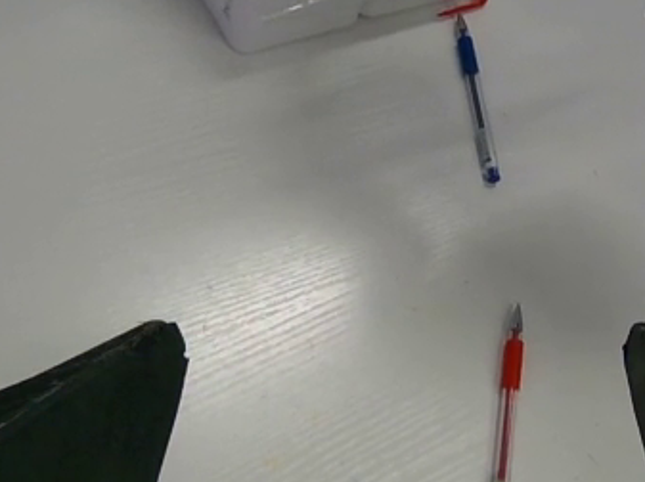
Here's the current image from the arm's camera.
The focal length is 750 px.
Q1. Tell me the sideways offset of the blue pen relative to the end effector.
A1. right: 1.6 in

